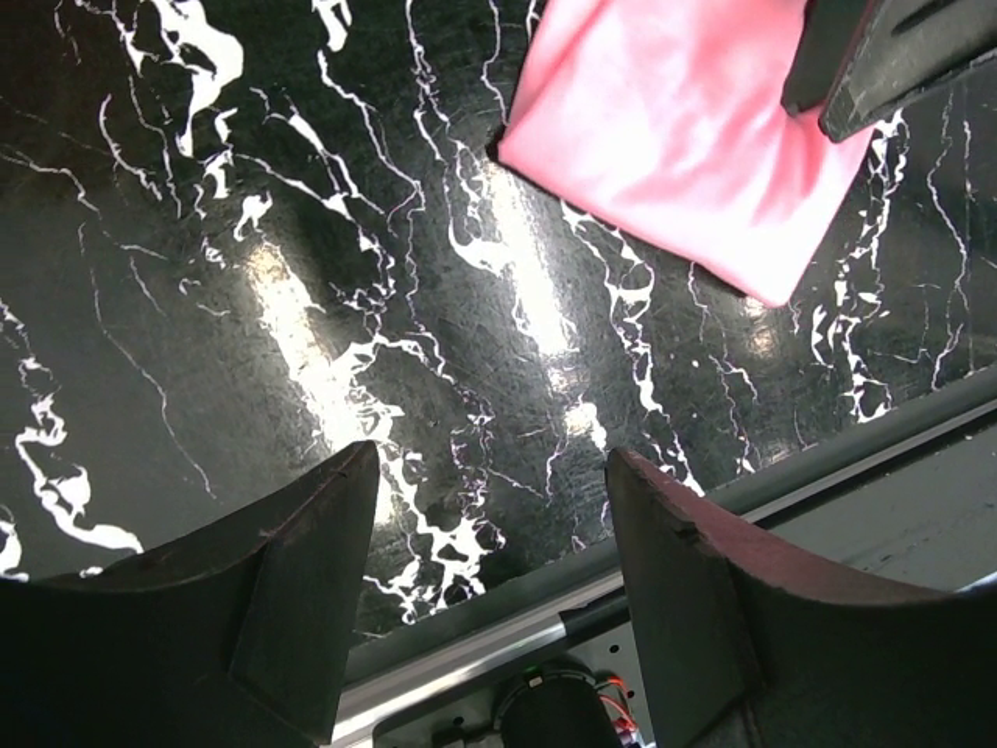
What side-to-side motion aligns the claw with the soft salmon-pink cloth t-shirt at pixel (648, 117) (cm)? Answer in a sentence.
The lateral shift required before the jaws line up with the soft salmon-pink cloth t-shirt at pixel (648, 117) is 6.6 cm right.
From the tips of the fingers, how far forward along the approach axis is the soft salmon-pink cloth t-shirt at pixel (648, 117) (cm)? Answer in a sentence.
Ignoring sideways offset, the soft salmon-pink cloth t-shirt at pixel (648, 117) is ahead of the fingertips along the gripper's pointing direction by 17.9 cm.
